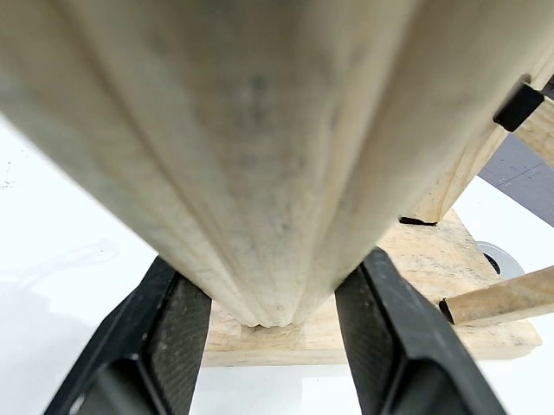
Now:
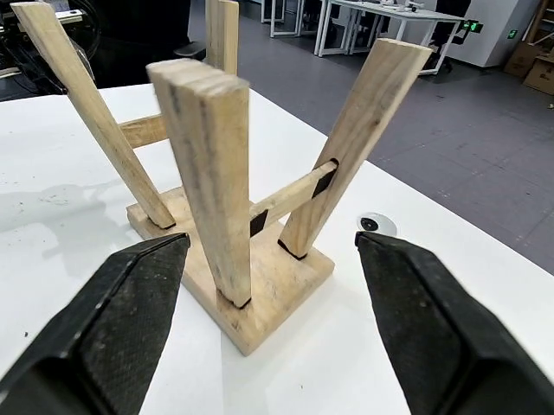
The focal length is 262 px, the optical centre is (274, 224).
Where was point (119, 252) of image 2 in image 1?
on the gripper
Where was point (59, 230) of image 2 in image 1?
out of view
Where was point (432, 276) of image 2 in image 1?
on the gripper
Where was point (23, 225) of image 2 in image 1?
out of view
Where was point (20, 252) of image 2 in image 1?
out of view
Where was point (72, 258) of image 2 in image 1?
out of view
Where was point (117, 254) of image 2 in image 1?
on the gripper
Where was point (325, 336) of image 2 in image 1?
out of view
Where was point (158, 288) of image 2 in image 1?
on the gripper
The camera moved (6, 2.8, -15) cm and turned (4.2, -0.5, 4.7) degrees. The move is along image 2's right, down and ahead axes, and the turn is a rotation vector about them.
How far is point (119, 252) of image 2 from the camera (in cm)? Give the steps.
Same point in image 1: it moves with the camera, so can't triangulate
Depth ~ 7.5 cm
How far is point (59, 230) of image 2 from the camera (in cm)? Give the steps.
Same point in image 1: out of view, so can't triangulate
Depth ~ 33.1 cm
